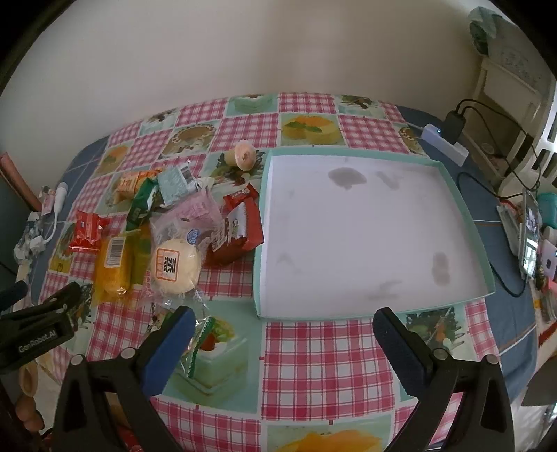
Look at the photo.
In camera coordinates, point (182, 210) has a depth of 22.8 cm.
Point (233, 185) appears at a camera distance of 29.7 cm.
The real-world distance between point (233, 185) and point (373, 218) is approximately 19.8 cm.
Point (327, 161) has a depth from the camera of 29.9 cm.
The segment joining point (327, 161) and point (269, 220) has a length of 13.2 cm.
Measured from the camera, point (373, 218) is 25.4 cm away.
Point (269, 220) is at a depth of 25.8 cm.
